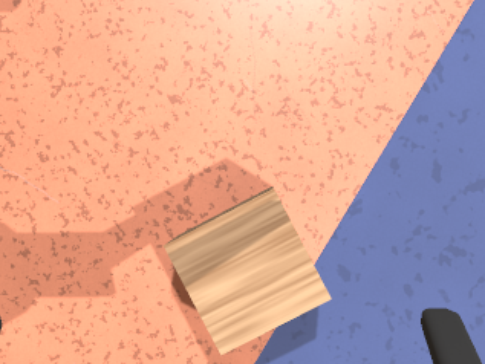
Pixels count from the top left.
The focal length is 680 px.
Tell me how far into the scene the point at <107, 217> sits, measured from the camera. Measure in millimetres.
Around 224 mm.
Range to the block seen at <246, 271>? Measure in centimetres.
Around 18.8 cm.
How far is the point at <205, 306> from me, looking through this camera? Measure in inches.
Around 7.4 in.
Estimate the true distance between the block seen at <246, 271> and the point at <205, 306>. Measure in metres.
Around 0.015 m.
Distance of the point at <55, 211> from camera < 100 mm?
No.
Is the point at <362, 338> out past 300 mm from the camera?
No.
